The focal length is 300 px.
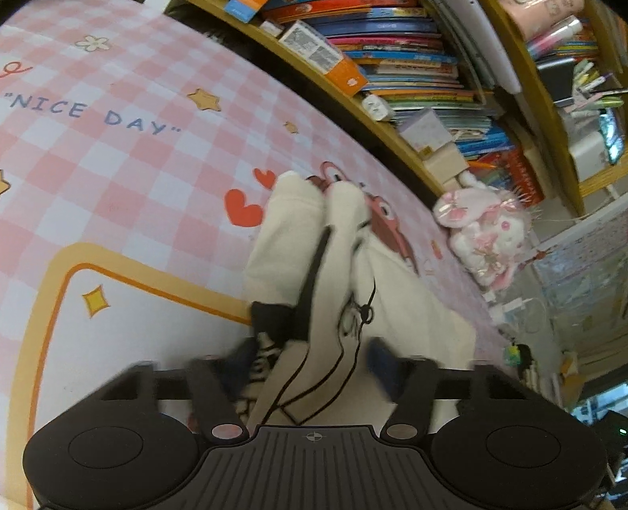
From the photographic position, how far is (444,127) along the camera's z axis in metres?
0.468

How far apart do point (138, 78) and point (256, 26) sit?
219 mm

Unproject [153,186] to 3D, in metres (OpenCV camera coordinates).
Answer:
(-0.099, -0.043, 0.163)

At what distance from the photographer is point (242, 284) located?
17.6cm

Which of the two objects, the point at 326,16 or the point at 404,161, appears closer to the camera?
the point at 326,16

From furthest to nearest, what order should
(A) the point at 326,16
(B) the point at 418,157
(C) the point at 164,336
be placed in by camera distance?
(B) the point at 418,157 > (A) the point at 326,16 > (C) the point at 164,336

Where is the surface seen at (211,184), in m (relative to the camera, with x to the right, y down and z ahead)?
(-0.071, -0.050, 0.196)

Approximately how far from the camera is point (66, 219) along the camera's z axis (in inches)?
4.52

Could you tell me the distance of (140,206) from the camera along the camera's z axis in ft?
0.494

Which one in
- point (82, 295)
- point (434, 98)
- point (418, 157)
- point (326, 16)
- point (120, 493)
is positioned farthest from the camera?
point (418, 157)

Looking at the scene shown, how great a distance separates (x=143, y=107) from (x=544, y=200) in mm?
824

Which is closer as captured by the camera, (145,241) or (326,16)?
(145,241)

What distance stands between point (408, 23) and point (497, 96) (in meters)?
0.267

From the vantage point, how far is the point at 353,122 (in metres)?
0.448

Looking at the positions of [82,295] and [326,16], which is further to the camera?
[326,16]

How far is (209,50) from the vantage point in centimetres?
28.3

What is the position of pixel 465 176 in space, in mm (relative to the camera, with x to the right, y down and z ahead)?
(293, -157, 515)

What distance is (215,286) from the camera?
16.3 centimetres

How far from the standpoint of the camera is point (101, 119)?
5.93 inches

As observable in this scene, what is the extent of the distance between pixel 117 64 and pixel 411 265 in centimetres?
38.5

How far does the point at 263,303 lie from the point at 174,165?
111 mm

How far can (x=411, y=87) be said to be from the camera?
437 mm

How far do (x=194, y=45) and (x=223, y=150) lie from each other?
0.186m
